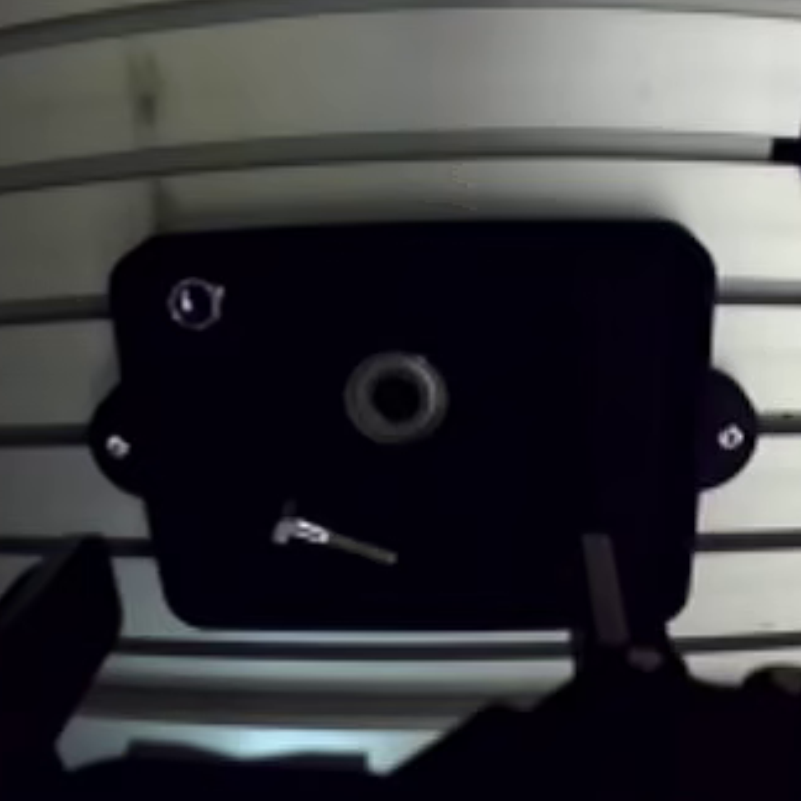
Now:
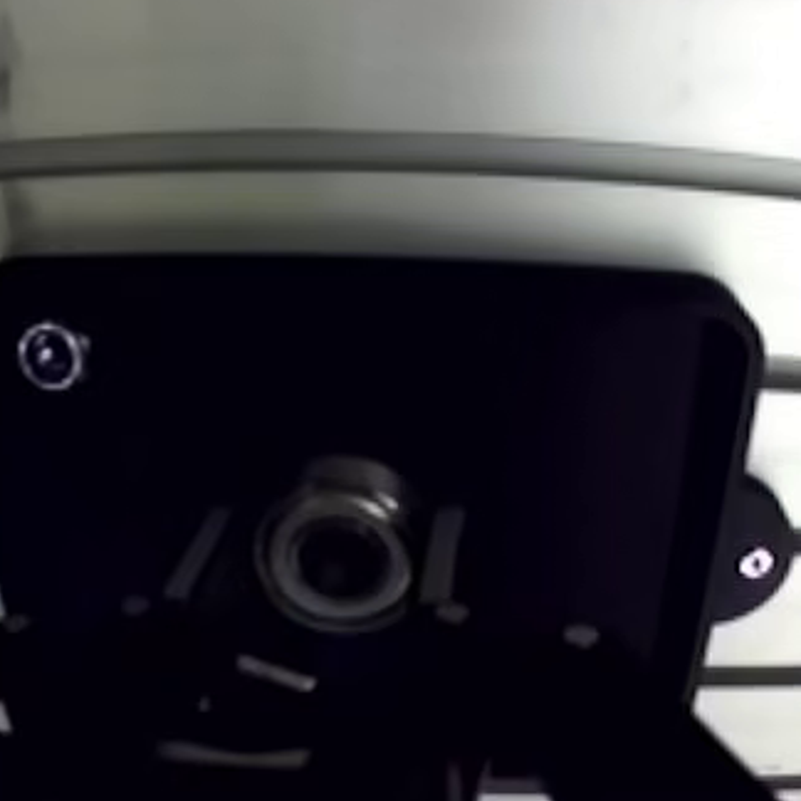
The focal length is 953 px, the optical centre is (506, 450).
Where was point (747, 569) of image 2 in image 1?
[724, 442]
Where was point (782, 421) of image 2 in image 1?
[737, 327]
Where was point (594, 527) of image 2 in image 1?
[603, 414]
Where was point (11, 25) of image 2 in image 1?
[156, 63]
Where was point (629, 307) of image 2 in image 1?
[615, 245]
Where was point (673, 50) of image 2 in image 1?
[634, 62]
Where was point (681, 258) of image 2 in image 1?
[650, 210]
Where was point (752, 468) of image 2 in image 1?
[716, 364]
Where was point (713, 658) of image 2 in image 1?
[703, 524]
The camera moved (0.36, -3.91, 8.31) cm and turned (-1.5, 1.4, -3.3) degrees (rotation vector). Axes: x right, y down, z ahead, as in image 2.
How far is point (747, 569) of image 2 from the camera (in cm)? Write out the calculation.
Same point in image 1: (724, 442)
Lens distortion: small
With the camera's turn undone = (724, 442) rotated by (1.5, -1.4, 3.3) degrees = (701, 429)
Disparity in y = 429 − 569 = -140 px
Pixels from centre = 429 − 450 = -21 px
Depth = (focal length × move down − pixels from centre × move ahead) / disparity = (953 × (-3.91) − (-21) × 8.31) / (-140) = (-3726.23 − (-174.51)) / (-140) = -3551.72 / (-140) = 25.4 cm
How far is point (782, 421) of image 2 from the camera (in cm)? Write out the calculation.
Same point in image 1: (737, 327)
Lens distortion: too large to triangulate
Depth ≈ 24.1 cm
